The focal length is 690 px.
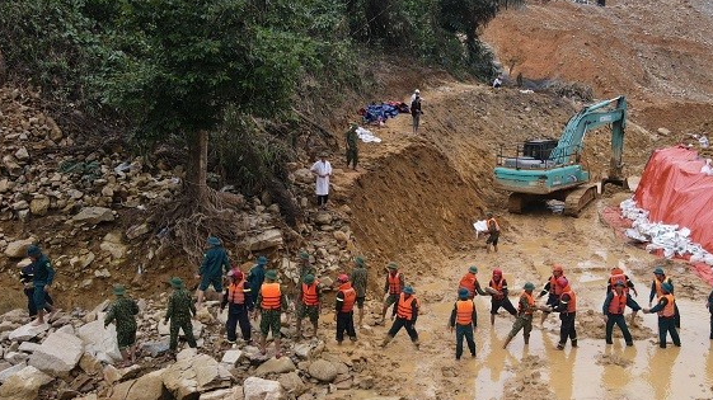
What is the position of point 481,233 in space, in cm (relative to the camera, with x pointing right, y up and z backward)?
(309, -82, -1692)

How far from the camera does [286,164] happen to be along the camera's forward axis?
14193mm

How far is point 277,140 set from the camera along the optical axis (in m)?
14.3

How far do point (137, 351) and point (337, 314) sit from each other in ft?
9.40

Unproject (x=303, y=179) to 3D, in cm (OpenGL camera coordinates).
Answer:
(-109, 42, -1439)

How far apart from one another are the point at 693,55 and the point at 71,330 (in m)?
41.8

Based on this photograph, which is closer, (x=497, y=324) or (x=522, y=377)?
(x=522, y=377)

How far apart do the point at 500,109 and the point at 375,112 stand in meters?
7.53

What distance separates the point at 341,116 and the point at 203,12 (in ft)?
25.6

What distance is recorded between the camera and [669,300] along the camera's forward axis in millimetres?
10458

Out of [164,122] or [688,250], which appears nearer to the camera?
[164,122]

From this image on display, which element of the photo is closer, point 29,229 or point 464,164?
point 29,229

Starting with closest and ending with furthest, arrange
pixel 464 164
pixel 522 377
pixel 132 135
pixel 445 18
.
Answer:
pixel 522 377 < pixel 132 135 < pixel 464 164 < pixel 445 18

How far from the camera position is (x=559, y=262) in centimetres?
1540

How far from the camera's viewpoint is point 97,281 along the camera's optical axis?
36.3ft

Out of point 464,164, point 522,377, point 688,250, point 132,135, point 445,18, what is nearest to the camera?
point 522,377

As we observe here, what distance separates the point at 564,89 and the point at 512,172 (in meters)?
15.0

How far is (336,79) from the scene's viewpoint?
61.0 ft

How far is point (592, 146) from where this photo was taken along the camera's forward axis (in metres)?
25.8

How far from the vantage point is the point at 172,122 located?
1080 centimetres

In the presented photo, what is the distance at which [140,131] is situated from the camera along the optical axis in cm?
1121

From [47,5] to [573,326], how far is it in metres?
11.5

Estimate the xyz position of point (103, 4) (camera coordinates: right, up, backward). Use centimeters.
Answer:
(-504, 392, -1415)
